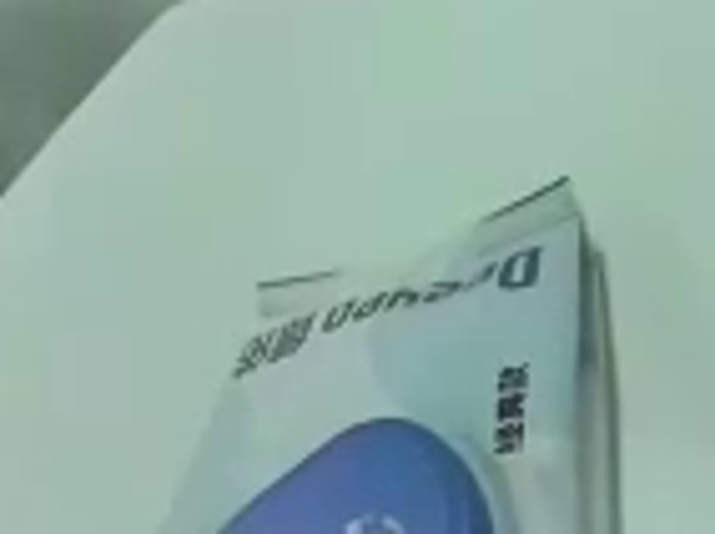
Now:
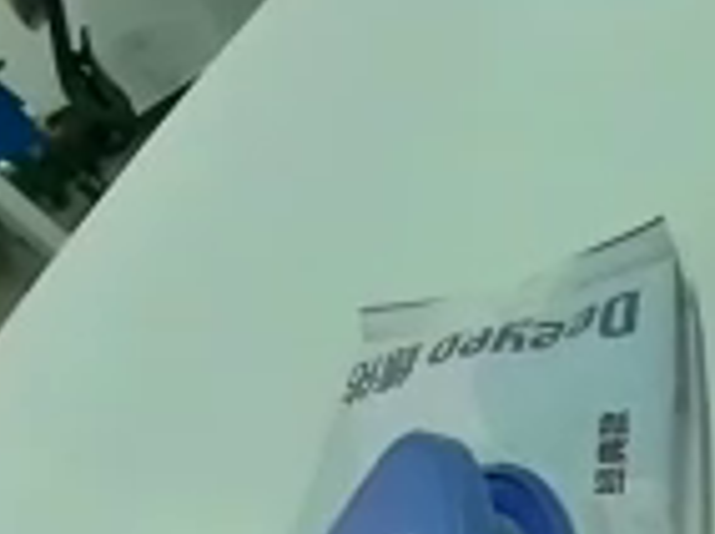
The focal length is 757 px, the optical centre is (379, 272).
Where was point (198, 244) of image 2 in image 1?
[23, 316]
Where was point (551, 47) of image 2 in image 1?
[361, 98]
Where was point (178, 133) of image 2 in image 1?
[8, 216]
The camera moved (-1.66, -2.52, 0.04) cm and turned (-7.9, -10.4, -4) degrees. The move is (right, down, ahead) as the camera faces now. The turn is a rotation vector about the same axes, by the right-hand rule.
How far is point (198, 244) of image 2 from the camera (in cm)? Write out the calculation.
In image 1: (23, 316)
Lens distortion: too large to triangulate
Estimated depth ≈ 39.3 cm
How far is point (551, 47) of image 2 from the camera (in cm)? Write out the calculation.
In image 1: (361, 98)
Lens distortion: too large to triangulate
Estimated depth ≈ 33.2 cm
